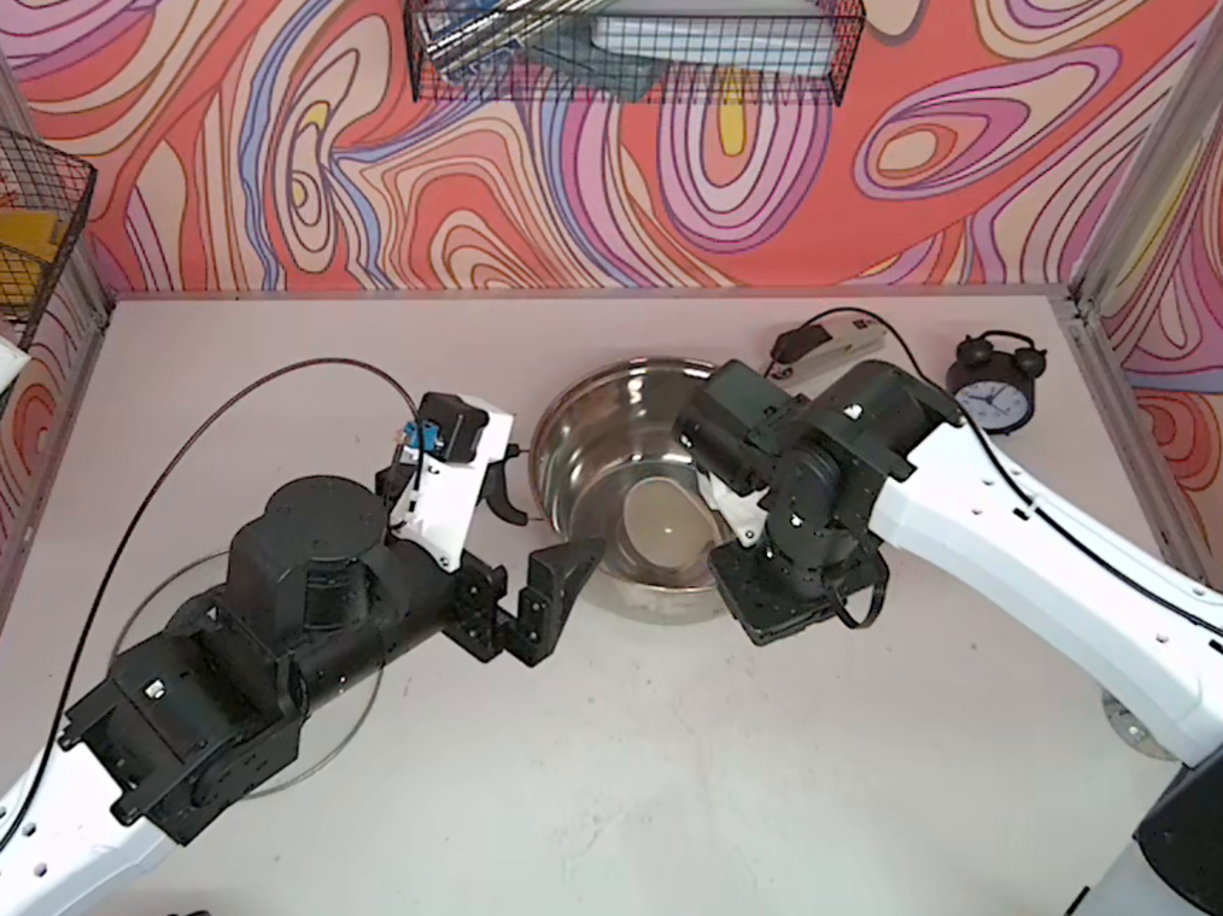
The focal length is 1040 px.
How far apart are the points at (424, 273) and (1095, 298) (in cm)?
80.7
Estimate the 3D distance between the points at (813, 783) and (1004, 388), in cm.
44.8
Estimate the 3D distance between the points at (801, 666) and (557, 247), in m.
0.55
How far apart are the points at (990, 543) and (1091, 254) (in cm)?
87.5
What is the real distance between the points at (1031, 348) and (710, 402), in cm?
57.5
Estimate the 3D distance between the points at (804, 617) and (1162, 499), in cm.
63.5
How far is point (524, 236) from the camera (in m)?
1.21
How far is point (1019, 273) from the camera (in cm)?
126.4
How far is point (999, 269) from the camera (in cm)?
126.0
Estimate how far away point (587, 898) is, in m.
0.82
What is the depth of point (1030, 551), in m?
0.49
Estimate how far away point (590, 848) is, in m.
0.84
